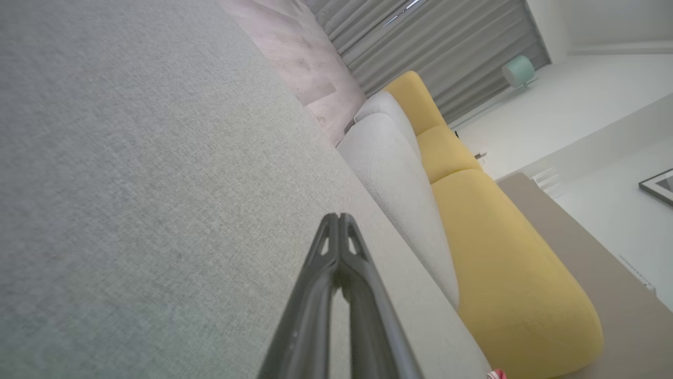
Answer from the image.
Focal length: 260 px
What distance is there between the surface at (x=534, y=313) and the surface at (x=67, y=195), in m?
Approx. 0.970 m.

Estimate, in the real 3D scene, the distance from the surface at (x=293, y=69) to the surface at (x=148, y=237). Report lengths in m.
Approx. 1.674 m.

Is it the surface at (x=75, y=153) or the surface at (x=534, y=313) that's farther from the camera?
The surface at (x=534, y=313).

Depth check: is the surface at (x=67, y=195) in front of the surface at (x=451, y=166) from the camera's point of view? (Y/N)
Y.

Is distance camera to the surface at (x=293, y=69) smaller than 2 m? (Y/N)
Y.

